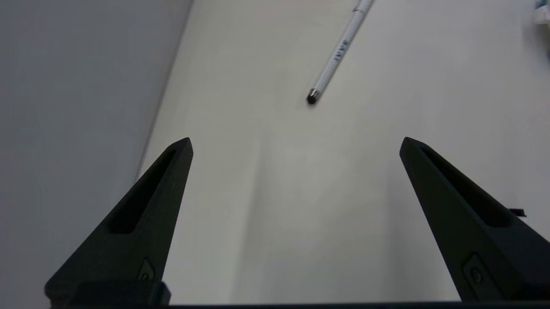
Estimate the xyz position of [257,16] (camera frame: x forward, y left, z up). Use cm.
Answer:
(26.4, 2.1, 13.6)

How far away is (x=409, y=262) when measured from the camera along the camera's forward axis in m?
0.182

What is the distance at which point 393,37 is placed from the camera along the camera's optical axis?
0.228 meters

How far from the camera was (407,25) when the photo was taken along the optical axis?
22.8cm

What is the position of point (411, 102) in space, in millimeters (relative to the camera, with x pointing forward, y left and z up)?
(211, -101, 43)

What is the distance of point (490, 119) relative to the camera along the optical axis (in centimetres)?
19.6

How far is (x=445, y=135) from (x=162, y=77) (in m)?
0.247

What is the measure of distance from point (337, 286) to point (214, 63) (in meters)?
0.216

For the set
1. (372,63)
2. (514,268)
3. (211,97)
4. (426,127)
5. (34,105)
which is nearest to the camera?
(514,268)

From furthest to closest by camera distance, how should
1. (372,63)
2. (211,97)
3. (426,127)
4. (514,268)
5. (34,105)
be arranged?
(211,97) > (372,63) > (426,127) > (34,105) > (514,268)

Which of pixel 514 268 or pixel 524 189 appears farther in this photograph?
pixel 524 189

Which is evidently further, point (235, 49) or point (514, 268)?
point (235, 49)

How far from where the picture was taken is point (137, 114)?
0.239 metres

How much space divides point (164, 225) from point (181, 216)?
148mm

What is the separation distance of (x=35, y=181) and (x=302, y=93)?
0.194m

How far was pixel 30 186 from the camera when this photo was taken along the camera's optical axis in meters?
0.167

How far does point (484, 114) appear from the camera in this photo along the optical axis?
0.197 m

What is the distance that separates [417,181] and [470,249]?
0.114ft

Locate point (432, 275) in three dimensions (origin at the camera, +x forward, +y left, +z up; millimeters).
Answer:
(178, -99, -76)

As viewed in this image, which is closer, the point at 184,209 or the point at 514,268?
the point at 514,268

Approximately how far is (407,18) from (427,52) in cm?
3.6

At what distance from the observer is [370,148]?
20.8cm

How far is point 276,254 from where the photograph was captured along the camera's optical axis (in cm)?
20.2
